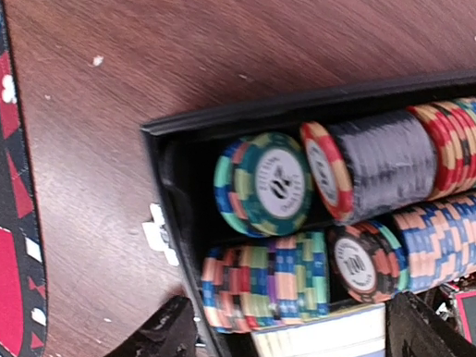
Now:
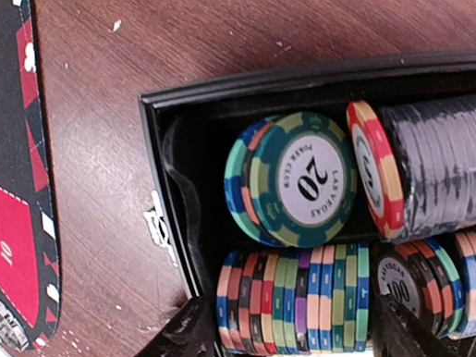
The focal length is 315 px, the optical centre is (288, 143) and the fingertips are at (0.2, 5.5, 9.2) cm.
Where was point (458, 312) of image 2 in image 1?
[404, 272]
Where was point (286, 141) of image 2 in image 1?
[260, 155]
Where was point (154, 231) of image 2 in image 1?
[154, 238]
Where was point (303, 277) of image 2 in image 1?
[271, 260]
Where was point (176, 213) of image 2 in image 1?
[175, 219]
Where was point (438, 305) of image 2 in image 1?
[387, 268]
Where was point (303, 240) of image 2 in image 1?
[280, 229]
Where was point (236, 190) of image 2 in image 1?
[226, 195]
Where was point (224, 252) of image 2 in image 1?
[207, 249]
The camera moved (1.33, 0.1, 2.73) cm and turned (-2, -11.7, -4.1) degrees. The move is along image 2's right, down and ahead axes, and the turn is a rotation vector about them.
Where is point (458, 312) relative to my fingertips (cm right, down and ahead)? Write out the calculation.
Match in image 1: (404, 272)
Lens distortion: too large to triangulate
Estimated depth ≈ 7.5 cm
Right of the camera ≈ 5.1 cm
Down from the camera ≈ 5.0 cm
From the fingertips = (right, down, depth) - fingertips = (5.1, 5.0, 7.5) - (0.2, 5.5, 9.2) = (4.9, -0.5, -1.7) cm
Would closing now pinch that exact spot? maybe
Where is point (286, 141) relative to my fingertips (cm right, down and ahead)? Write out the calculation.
Match in image 1: (260, 155)
Lens distortion: small
Corrected for the turn = (260, 155) rotated by (2, 11.7, 4.1) degrees = (324, 144)
Disparity in x = 324 - 286 = 38 px
Pixels from centre = 324 - 288 = 36 px
Depth = (focal length × move right - pixels from centre × move ahead) / disparity = (315 × 1.33 - 36 × 2.73) / 38 = (418.95 - 98.28) / 38 = 320.67 / 38 = 8.4 cm
Right of the camera = (x - centre x) × depth / focal length = (286 - 288) × 8.4 / 315 = -0.1 cm
Down from the camera = (y - centre y) × depth / focal length = (141 - 143) × 8.4 / 315 = -0.1 cm
From the fingertips = (right, down, depth) - fingertips = (-0.1, -0.1, 8.4) - (0.2, 5.5, 9.2) = (-0.3, -5.6, -0.8) cm
Would closing now pinch that exact spot? no
